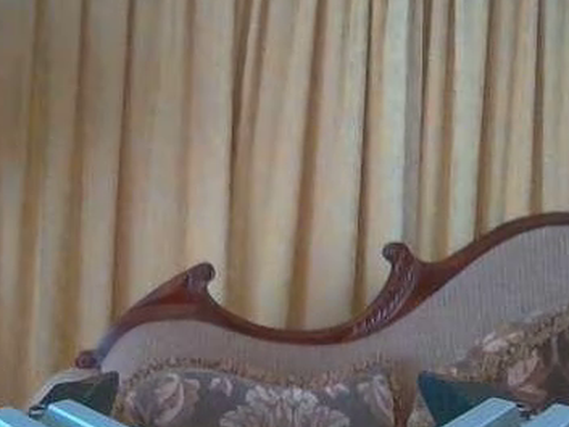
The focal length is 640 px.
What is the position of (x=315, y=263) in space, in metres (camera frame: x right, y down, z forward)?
(0.110, 0.186, 2.371)

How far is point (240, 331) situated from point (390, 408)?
45.0 centimetres

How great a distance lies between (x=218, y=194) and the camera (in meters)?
2.28

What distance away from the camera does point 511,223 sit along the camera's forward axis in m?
1.92

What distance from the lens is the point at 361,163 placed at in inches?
93.32

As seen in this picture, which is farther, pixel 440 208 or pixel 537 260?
pixel 440 208

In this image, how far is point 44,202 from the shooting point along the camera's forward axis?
2.23 meters

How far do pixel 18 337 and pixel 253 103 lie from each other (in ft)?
3.98

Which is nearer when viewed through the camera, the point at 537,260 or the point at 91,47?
the point at 537,260

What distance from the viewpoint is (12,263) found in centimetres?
222.4

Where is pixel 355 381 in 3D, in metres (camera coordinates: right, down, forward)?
(0.180, 0.432, 1.636)

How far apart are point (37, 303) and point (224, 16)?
1239 mm

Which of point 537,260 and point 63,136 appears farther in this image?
point 63,136

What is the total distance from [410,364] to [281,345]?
1.179 feet

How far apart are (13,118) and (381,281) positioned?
4.755 ft

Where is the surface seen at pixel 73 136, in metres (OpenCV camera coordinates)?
(-0.756, -0.277, 2.234)

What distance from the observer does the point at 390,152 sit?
2.36m

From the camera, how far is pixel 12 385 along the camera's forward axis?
7.305 ft

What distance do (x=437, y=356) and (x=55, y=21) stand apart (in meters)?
1.69

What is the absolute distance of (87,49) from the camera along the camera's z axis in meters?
2.23

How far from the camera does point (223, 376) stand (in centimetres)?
155.6
